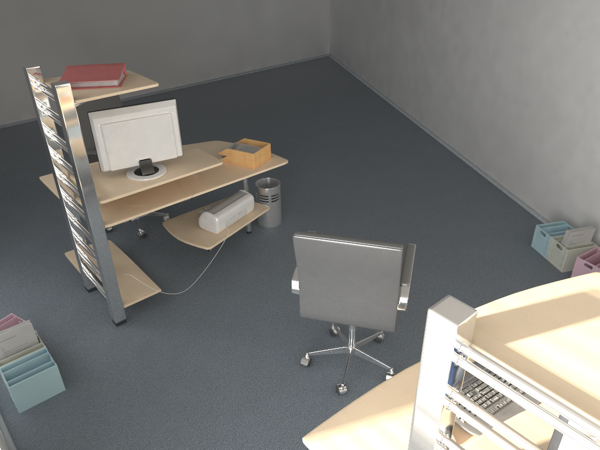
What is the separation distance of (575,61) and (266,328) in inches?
117

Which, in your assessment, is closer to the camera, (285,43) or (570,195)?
(570,195)

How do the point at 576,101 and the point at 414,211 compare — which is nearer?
the point at 576,101

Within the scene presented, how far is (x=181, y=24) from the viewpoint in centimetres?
766

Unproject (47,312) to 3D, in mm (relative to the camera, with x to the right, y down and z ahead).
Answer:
(-1693, 588, 3488)

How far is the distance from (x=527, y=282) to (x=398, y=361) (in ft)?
4.19

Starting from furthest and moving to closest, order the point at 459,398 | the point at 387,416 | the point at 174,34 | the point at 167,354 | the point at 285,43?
the point at 285,43
the point at 174,34
the point at 167,354
the point at 387,416
the point at 459,398

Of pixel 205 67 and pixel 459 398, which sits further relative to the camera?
pixel 205 67

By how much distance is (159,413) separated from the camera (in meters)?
2.77

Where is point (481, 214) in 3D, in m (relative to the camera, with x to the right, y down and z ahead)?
(1.59, -0.09, 4.54)

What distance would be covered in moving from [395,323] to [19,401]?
2014 mm

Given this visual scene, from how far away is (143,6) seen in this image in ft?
23.6

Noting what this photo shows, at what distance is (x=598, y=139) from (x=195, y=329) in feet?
10.2

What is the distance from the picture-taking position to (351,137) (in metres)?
6.15

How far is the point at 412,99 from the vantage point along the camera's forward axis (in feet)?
21.6

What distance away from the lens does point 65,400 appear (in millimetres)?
2849

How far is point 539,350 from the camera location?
1091mm

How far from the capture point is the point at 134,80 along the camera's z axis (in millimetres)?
2952

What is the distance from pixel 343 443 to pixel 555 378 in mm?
921

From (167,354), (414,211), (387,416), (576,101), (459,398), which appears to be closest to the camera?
(459,398)

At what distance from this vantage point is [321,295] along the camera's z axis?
256 cm

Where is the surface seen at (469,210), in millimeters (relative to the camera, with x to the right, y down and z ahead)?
(1506, -133, 4614)

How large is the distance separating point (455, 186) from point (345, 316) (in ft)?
9.42
